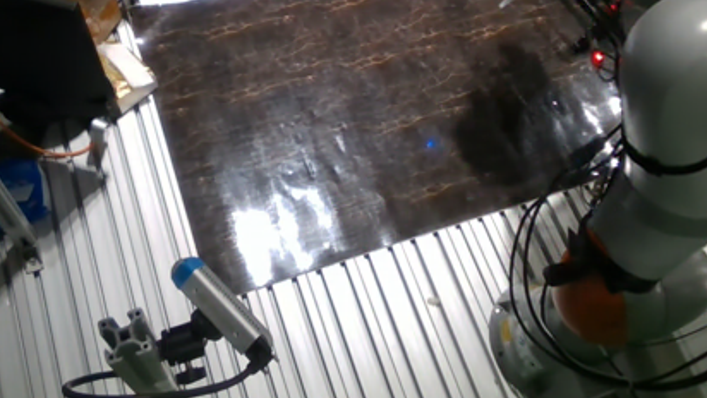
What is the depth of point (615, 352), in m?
0.99
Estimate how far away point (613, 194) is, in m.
0.93
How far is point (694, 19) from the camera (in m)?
0.73
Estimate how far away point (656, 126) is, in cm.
77.3
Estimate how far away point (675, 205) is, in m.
0.85
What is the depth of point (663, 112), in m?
0.75
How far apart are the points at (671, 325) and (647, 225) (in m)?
0.17
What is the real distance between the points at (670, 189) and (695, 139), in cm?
8.7
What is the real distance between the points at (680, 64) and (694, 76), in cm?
1.7
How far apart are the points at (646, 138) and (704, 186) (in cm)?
8.6
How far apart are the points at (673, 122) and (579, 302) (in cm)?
30.5
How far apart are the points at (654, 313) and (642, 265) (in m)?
0.09
